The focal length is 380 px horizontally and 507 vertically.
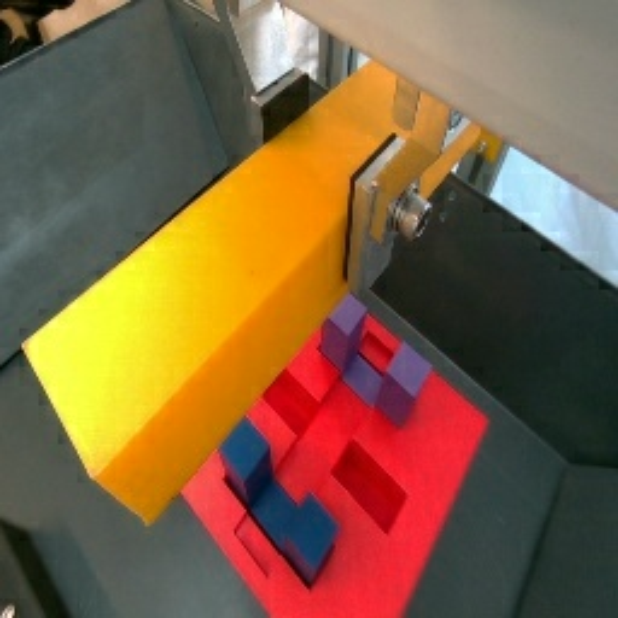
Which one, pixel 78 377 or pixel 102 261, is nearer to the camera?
pixel 78 377

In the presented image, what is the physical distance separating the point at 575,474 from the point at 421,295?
0.688 feet

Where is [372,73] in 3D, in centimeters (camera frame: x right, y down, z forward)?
(2.8, -7.1, 15.0)

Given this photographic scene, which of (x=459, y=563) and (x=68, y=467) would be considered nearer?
(x=459, y=563)

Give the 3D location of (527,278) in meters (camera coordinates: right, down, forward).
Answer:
(0.215, -0.021, 0.357)

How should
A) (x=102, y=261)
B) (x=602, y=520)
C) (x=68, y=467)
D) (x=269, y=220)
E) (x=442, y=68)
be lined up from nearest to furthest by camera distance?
(x=442, y=68)
(x=269, y=220)
(x=602, y=520)
(x=68, y=467)
(x=102, y=261)

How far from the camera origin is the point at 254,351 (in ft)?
0.34

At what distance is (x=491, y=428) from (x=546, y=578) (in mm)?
116

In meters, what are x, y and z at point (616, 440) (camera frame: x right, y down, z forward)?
(0.305, 0.096, 0.361)

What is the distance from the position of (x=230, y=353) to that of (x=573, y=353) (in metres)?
0.38

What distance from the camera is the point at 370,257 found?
119 mm

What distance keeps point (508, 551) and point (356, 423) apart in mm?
176

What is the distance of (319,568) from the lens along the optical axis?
0.28 metres

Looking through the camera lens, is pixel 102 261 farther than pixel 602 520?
Yes

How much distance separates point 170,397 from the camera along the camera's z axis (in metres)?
0.09

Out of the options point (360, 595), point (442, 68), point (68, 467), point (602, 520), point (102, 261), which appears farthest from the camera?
point (102, 261)

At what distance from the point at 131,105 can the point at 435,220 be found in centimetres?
42.0

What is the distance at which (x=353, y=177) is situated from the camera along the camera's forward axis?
10.6 cm

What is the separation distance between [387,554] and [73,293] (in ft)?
1.42

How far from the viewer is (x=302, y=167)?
0.12 m

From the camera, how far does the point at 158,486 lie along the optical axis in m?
0.10

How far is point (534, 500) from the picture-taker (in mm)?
389

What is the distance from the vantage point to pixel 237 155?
57.2cm
